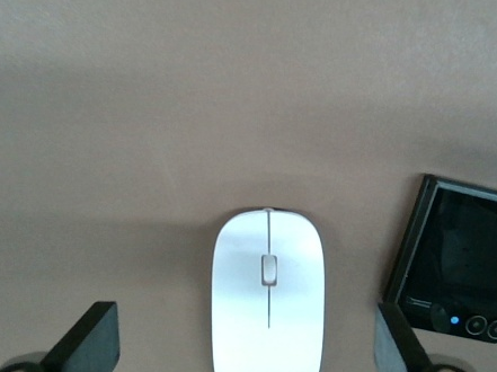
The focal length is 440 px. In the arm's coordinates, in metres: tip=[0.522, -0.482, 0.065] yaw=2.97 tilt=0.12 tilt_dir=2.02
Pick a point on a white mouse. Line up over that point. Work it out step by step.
White mouse: pixel (267, 302)
Where the gripper would land: (245, 270)
Gap right in the image: about 0.010 m
Gap up in the image: about -0.017 m
Image right, in the arm's axes = (cos(yaw), sin(yaw)) = (cos(2.97), sin(2.97)) = (-0.985, 0.171)
Image up, in the arm's axes = (-sin(yaw), cos(yaw)) = (-0.171, -0.985)
Move = gap right * image right + gap up * image up = 0.010 * (-0.985, 0.171) + (-0.017) * (-0.171, -0.985) = (-0.007, 0.018) m
New position = tip + move = (0.522, -0.482) + (-0.007, 0.018) = (0.515, -0.464) m
Distance to move = sqrt((-0.007)^2 + 0.018^2) = 0.019 m
Lined up already (within 0.02 m)? 0.019 < 0.02, so yes
